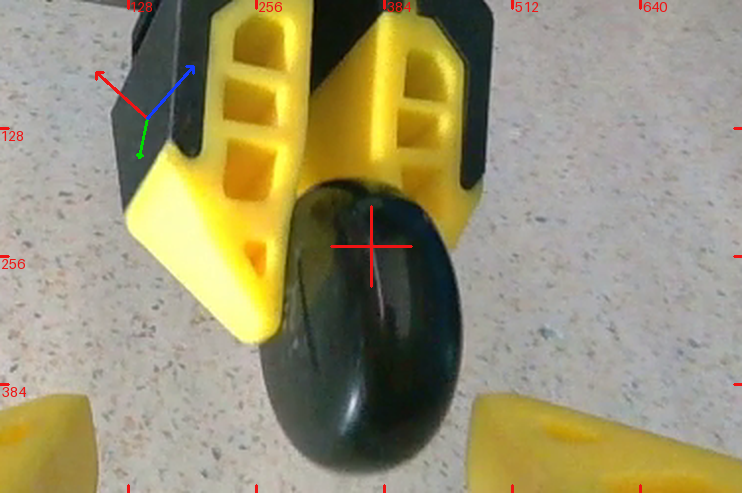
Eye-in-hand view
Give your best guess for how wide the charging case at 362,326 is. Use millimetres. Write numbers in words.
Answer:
Twenty-nine millimetres.
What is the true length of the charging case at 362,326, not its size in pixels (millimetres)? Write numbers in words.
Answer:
Forty-five millimetres.
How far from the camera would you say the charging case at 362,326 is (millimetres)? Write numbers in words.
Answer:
One hundred eighteen millimetres.
